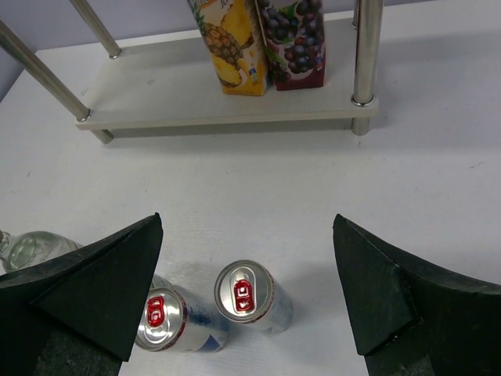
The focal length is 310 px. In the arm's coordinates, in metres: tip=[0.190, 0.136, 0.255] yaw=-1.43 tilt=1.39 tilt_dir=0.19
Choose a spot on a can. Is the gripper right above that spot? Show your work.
Can: pixel (251, 299)
Where the gripper would land: (305, 303)
Offset right in the image ≈ -0.029 m
Offset up in the image ≈ -0.015 m
Image right, in the arm's axes = (cos(yaw), sin(yaw)) = (cos(-1.43), sin(-1.43)) = (0.140, -0.990)
Image up, in the arm's axes = (-sin(yaw), cos(yaw)) = (0.990, 0.140)
Move = offset right * image right + offset up * image up = -0.029 * (0.140, -0.990) + (-0.015) * (0.990, 0.140) = (-0.019, 0.027) m
Target = tip + move = (0.190, 0.136) + (-0.019, 0.027) = (0.171, 0.163) m
Length of the move = sqrt((-0.019)^2 + 0.027^2) = 0.033 m
Lined up (within 0.02 m)? 0.033 >= 0.02, so no
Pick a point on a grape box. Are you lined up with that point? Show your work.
Grape box: pixel (291, 25)
Where the gripper would land: (305, 303)
Offset right in the image ≈ 0.022 m, after correcting for the viewing angle (in raw pixels, the point is left of the landing spot)
Offset up in the image ≈ 0.279 m
Image right, in the arm's axes = (cos(yaw), sin(yaw)) = (cos(-1.43), sin(-1.43)) = (0.140, -0.990)
Image up, in the arm's axes = (-sin(yaw), cos(yaw)) = (0.990, 0.140)
Move = offset right * image right + offset up * image up = 0.022 * (0.140, -0.990) + 0.279 * (0.990, 0.140) = (0.279, 0.017) m
Target = tip + move = (0.190, 0.136) + (0.279, 0.017) = (0.469, 0.153) m
Length of the move = sqrt(0.279^2 + 0.017^2) = 0.280 m
Lined up (within 0.02 m)? 0.280 >= 0.02, so no
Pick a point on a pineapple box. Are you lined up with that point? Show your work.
Pineapple box: pixel (227, 23)
Where the gripper would land: (305, 303)
Offset right in the image ≈ -0.051 m
Offset up in the image ≈ 0.285 m
Image right, in the arm's axes = (cos(yaw), sin(yaw)) = (cos(-1.43), sin(-1.43)) = (0.140, -0.990)
Image up, in the arm's axes = (-sin(yaw), cos(yaw)) = (0.990, 0.140)
Move = offset right * image right + offset up * image up = -0.051 * (0.140, -0.990) + 0.285 * (0.990, 0.140) = (0.275, 0.090) m
Target = tip + move = (0.190, 0.136) + (0.275, 0.090) = (0.465, 0.226) m
Length of the move = sqrt(0.275^2 + 0.090^2) = 0.289 m
Lined up (within 0.02 m)? 0.289 >= 0.02, so no
